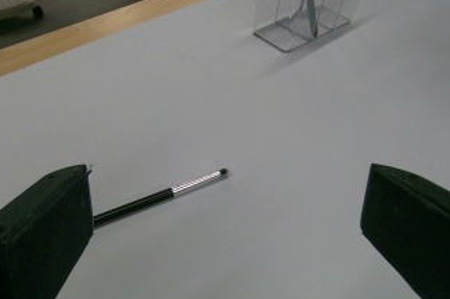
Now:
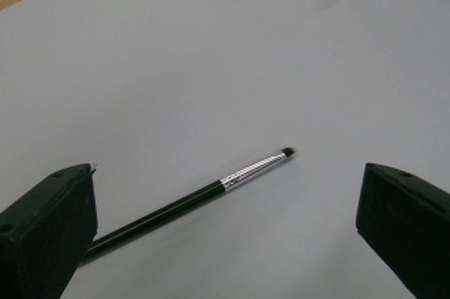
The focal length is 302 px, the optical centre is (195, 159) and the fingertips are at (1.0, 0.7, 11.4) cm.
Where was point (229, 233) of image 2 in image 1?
[172, 225]
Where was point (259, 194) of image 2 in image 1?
[199, 199]
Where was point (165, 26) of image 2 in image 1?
[149, 82]
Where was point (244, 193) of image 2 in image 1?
[188, 199]
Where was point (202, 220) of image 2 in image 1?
[154, 216]
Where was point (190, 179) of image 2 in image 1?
[150, 186]
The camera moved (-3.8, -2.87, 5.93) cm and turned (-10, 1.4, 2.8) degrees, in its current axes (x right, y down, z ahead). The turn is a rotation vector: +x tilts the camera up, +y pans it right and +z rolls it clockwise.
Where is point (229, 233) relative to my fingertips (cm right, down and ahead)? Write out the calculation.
Same point in image 1: (172, 225)
Lens distortion: small
With the camera's turn undone = (172, 225) rotated by (10, -1.4, -2.8) degrees = (167, 173)
Parallax in x = 167 − 229 = -62 px
Pixels from centre = 167 − 195 = -28 px
Depth = (focal length × move right − pixels from centre × move ahead) / parallax = (302 × (-3.8) − (-28) × 5.93) / (-62) = (-1147.6 − (-166.04)) / (-62) = -981.56 / (-62) = 15.8 cm
Right of the camera = (x − centre x) × depth / focal length = (229 − 195) × 15.8 / 302 = 1.8 cm
Down from the camera = (y − centre y) × depth / focal length = (233 − 159) × 15.8 / 302 = 3.9 cm
From the fingertips = (right, down, depth) − fingertips = (1.8, 3.9, 15.8) − (1.0, 0.7, 11.4) = (0.8, 3.2, 4.4) cm
Would closing now pinch that exact spot? no
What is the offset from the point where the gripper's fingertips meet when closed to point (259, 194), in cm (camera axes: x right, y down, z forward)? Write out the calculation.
Same point in image 1: (199, 199)
Lens distortion: small
With the camera's turn undone = (199, 199) rotated by (10, -1.4, -2.8) degrees = (192, 146)
Parallax in x = 192 − 259 = -67 px
Pixels from centre = 192 − 195 = -3 px
Depth = (focal length × move right − pixels from centre × move ahead) / parallax = (302 × (-3.8) − (-3) × 5.93) / (-67) = (-1147.6 − (-17.79)) / (-67) = -1129.81 / (-67) = 16.9 cm
Right of the camera = (x − centre x) × depth / focal length = (259 − 195) × 16.9 / 302 = 3.6 cm
Down from the camera = (y − centre y) × depth / focal length = (194 − 159) × 16.9 / 302 = 2.0 cm
From the fingertips = (right, down, depth) − fingertips = (3.6, 2.0, 16.9) − (1.0, 0.7, 11.4) = (2.6, 1.3, 5.5) cm
Would closing now pinch that exact spot? no
